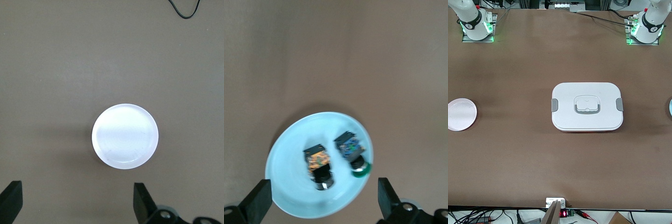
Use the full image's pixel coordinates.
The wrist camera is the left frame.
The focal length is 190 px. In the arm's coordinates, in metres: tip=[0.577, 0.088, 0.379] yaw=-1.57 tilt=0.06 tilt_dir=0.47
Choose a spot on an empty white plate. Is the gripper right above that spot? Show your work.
Empty white plate: at (125, 137)
Where the gripper would land: (90, 129)
Gap right in the picture ≈ 0.099 m
Gap up in the picture ≈ -0.023 m
Picture right, in the arm's axes = (cos(yaw), sin(yaw)) = (cos(-1.57), sin(-1.57)) = (0.001, -1.000)
Picture up, in the arm's axes = (-sin(yaw), cos(yaw)) = (1.000, 0.001)
Move = gap right × picture right + gap up × picture up = 0.099 × (0.001, -1.000) + (-0.023) × (1.000, 0.001) = (-0.023, -0.099) m
Goal = tip + move = (0.577, 0.088) + (-0.023, -0.099) = (0.554, -0.011) m
Distance to move = √((-0.023)² + (-0.099)²) = 0.102 m
Lined up (within 0.02 m)? 0.102 ≥ 0.02, so no
